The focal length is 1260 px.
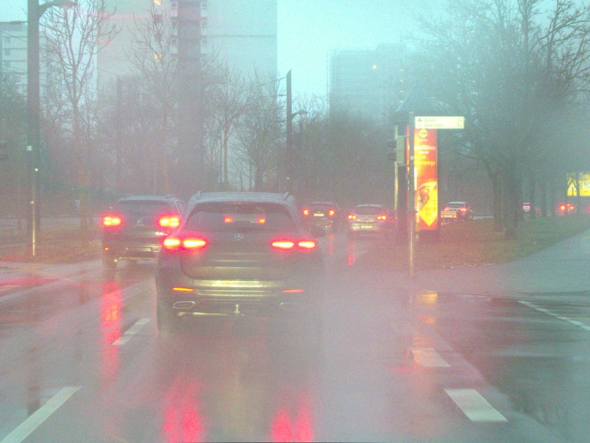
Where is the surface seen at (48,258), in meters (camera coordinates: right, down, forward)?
(-5.97, 0.88, 30.48)

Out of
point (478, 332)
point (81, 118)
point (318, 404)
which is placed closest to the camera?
point (318, 404)

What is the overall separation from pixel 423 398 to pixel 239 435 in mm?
13809

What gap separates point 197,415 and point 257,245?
1838mm

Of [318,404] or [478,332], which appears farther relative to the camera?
[478,332]

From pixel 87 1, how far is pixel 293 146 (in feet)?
75.7

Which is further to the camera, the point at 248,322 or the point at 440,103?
the point at 440,103

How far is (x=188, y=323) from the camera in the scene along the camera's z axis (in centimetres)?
1305

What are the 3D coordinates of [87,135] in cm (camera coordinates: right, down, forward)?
(-584, -241, 3558)

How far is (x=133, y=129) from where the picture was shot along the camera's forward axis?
12.9 metres

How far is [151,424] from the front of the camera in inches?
508

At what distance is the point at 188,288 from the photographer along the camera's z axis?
13023mm

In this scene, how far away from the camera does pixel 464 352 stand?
26068 millimetres

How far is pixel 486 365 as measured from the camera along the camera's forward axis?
2605 cm

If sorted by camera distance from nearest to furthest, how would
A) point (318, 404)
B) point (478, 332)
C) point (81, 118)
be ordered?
1. point (318, 404)
2. point (478, 332)
3. point (81, 118)

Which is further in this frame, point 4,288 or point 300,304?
point 4,288

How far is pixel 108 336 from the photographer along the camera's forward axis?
515 inches

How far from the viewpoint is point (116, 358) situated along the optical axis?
42.4 feet

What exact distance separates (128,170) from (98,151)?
59.5 ft

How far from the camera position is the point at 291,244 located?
1311 centimetres

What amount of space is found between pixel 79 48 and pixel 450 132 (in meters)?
13.8

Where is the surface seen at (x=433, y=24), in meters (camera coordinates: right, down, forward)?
(2.83, -4.02, 25.95)

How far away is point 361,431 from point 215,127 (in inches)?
135
